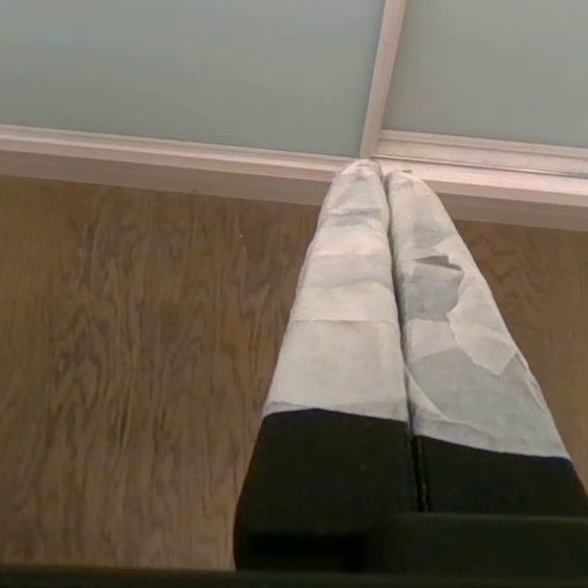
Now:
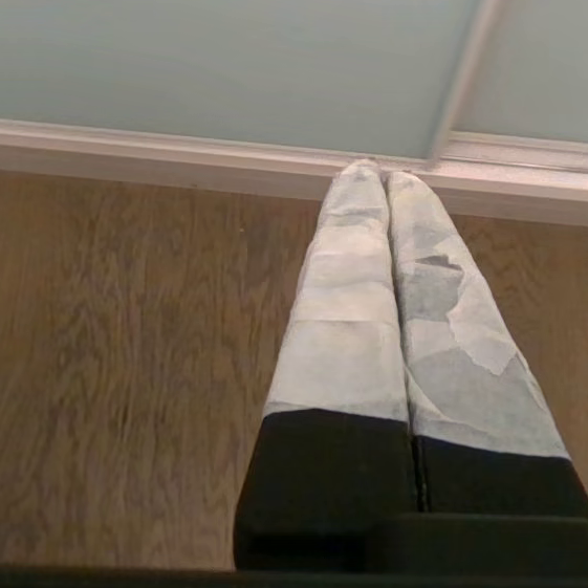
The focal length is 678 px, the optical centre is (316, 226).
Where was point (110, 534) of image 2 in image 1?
[109, 541]
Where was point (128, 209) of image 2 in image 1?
[127, 214]
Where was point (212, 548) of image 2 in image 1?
[211, 556]
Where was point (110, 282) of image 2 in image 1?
[109, 288]
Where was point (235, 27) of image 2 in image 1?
[234, 33]
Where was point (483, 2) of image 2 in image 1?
[484, 9]
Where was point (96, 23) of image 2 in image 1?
[95, 29]
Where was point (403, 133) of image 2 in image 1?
[403, 139]
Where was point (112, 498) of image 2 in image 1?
[111, 505]
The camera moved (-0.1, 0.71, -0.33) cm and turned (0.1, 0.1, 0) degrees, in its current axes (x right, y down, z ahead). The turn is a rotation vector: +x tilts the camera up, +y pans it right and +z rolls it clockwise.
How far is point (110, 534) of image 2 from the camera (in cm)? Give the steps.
Same point in image 1: (109, 541)
Lens distortion: small
With the camera's turn undone = (109, 541) rotated by (-0.1, -0.1, 0) degrees = (108, 543)
Shift in y = 543 - 534 = 9 px, too small to triangulate
Depth ~ 62.3 cm
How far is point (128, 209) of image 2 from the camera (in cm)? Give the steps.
Same point in image 1: (127, 214)
Lens distortion: small
With the camera's turn undone = (127, 214) rotated by (-0.1, -0.1, 0) degrees = (126, 215)
Shift in y = 215 - 209 = 6 px, too small to triangulate
Depth ~ 76.6 cm
